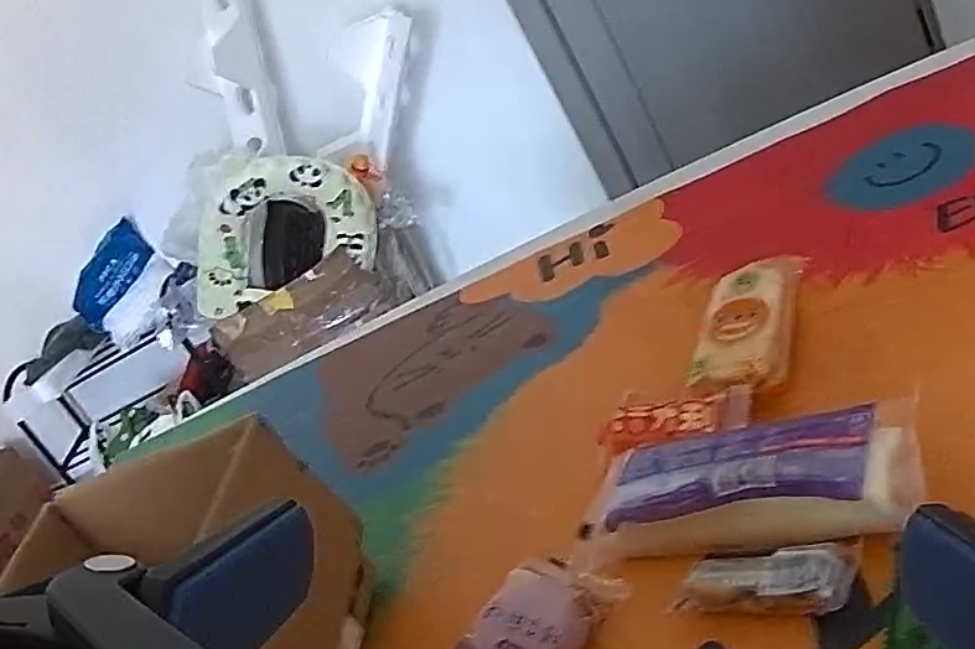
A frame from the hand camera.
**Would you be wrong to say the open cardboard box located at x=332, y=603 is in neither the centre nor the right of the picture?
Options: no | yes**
no

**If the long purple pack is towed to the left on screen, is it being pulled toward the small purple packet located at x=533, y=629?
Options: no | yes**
yes

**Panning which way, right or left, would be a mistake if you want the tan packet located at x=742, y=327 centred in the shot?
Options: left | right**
left

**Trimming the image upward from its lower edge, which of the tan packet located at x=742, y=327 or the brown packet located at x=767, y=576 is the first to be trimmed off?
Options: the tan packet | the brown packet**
the brown packet

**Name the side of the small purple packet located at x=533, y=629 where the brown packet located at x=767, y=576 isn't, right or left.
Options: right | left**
left

